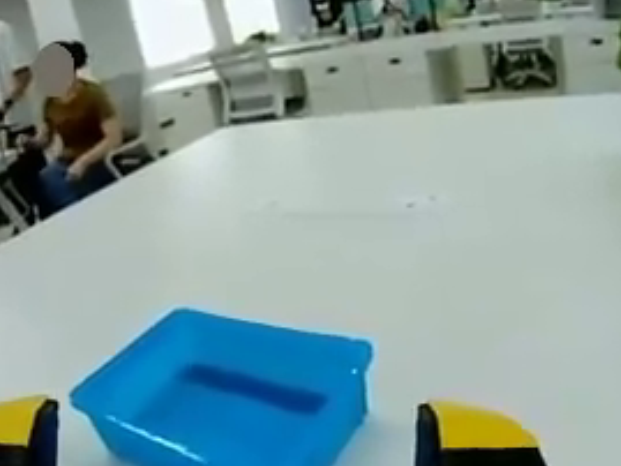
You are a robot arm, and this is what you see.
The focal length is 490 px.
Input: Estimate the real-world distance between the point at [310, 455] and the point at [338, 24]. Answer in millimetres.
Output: approximately 5773 millimetres
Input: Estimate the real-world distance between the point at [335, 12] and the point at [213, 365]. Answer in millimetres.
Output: approximately 5666 millimetres
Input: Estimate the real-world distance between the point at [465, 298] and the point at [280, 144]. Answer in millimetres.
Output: approximately 709 millimetres
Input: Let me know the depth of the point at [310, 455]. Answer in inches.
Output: approximately 9.0 inches
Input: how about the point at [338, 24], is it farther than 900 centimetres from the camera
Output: no
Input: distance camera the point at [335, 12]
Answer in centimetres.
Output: approximately 534.2 centimetres
